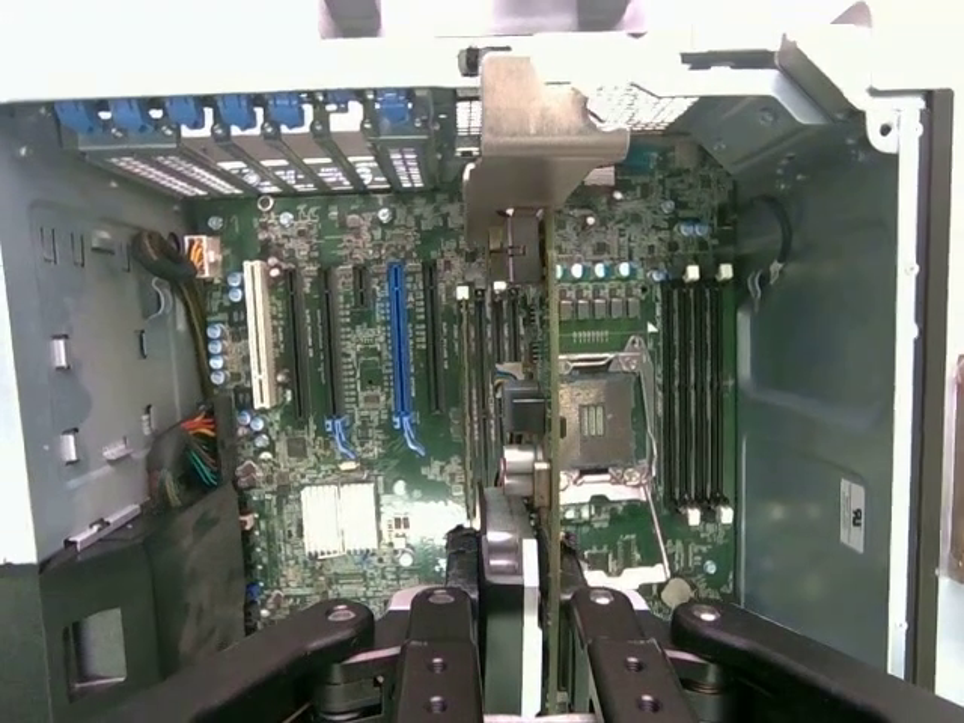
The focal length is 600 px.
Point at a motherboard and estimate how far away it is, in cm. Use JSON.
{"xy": [366, 350], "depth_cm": 35.7}
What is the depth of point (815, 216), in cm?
27.6
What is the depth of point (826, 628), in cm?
27.6
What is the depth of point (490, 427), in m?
0.361
